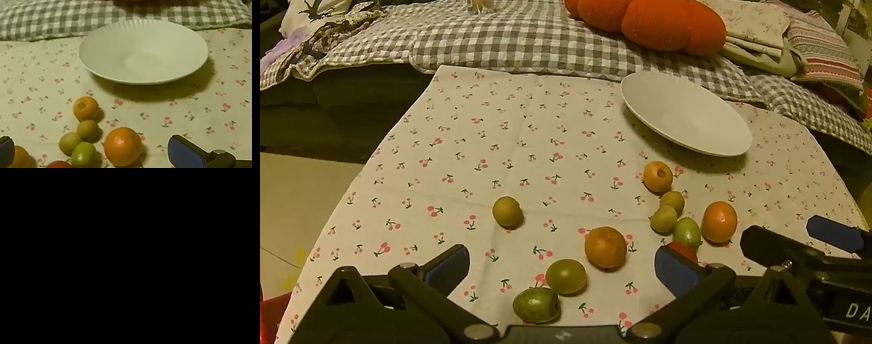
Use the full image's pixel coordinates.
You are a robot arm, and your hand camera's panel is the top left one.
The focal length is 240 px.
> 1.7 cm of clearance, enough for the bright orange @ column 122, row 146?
nope
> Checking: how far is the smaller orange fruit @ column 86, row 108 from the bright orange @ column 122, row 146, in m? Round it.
0.08
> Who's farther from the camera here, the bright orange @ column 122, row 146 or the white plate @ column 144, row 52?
white plate
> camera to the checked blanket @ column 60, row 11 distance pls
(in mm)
552
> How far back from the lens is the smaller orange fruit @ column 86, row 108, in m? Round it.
0.30
